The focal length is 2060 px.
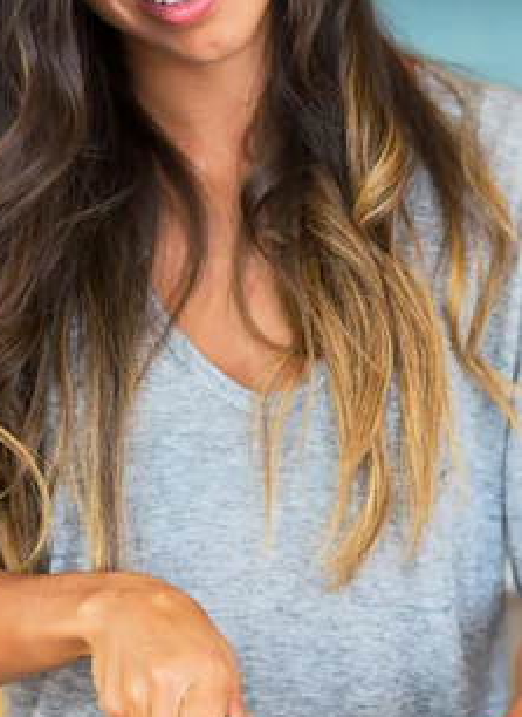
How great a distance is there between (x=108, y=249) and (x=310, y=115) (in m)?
0.18

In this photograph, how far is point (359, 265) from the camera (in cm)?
145

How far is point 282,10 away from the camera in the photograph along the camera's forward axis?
150cm

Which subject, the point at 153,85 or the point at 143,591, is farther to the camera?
the point at 153,85

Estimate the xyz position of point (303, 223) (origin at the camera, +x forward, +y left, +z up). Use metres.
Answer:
(1.48, -0.03, 0.10)

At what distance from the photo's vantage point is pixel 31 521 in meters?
1.44

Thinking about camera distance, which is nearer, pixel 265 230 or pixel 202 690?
pixel 202 690

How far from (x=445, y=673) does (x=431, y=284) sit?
275 mm

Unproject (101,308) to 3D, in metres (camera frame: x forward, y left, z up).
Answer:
(1.44, 0.11, 0.04)

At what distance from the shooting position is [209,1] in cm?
137

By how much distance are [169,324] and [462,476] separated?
232 mm

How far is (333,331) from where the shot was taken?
1.44 metres

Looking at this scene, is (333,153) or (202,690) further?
(333,153)

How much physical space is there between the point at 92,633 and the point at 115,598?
3cm

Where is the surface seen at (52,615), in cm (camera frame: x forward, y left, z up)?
(128, 13, -16)

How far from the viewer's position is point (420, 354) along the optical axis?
1.44 m

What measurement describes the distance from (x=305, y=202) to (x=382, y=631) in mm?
311

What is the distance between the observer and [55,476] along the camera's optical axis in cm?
144

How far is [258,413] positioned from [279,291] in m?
0.11

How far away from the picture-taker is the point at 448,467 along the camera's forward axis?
145cm

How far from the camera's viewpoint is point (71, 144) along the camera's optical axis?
1.43 metres
